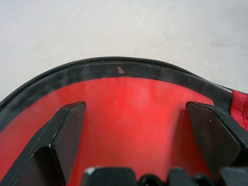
[request] What's the depth to the red cloth seen at 128,101?
[reply] about 11.1 centimetres
[request] How far away from the viewer does pixel 192,53 sit?
[reply] about 15.3 centimetres
[request] Camera distance of pixel 155,160?
[reply] about 8.9 centimetres
